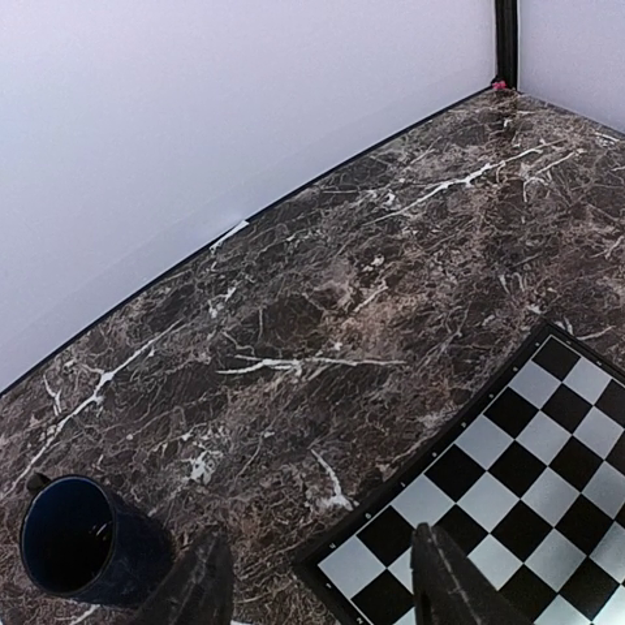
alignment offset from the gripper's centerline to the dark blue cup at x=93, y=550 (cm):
left by 18.4; down by 21.4
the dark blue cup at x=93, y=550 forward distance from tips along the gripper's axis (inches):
5.3
